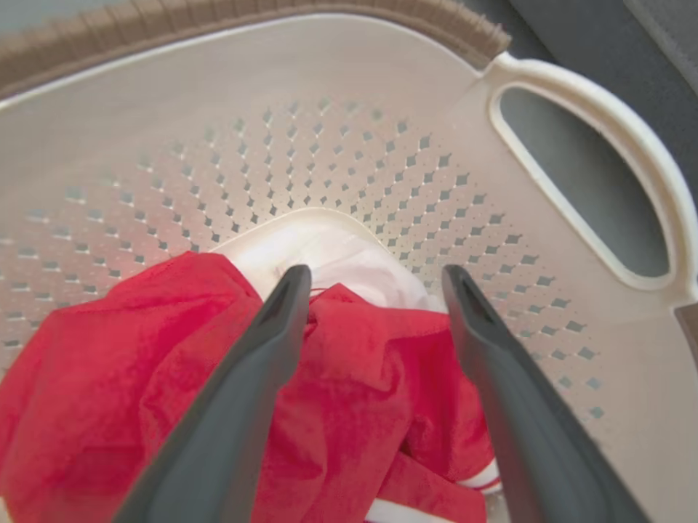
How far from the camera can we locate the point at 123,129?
12.7 cm

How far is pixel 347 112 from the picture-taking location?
15.6cm

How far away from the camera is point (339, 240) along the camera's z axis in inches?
8.91

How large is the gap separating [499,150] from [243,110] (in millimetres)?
103

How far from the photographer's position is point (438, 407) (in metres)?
0.152

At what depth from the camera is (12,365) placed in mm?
169

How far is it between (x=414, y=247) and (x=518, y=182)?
0.254 feet

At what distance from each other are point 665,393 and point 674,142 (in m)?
0.232

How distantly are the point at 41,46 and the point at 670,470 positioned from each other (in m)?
0.223

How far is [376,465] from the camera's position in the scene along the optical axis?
0.141 metres

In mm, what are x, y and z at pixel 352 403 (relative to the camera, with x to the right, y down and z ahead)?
(2, 56, 143)

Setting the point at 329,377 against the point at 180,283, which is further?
the point at 180,283

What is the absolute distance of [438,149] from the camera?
14.6cm

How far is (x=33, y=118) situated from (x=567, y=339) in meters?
0.202

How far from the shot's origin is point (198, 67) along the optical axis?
122 millimetres

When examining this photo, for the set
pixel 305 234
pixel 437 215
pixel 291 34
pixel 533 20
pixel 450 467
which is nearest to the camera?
pixel 291 34

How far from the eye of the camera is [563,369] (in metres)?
0.149

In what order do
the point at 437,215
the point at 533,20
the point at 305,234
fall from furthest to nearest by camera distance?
the point at 533,20 > the point at 305,234 > the point at 437,215

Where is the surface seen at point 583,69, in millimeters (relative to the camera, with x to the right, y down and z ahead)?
(197, -163, 271)

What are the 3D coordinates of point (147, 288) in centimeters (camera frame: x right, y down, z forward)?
(-9.4, 1.3, 17.7)

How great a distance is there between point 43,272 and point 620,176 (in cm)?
44.9

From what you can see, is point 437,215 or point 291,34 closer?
point 291,34

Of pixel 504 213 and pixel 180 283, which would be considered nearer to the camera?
pixel 504 213
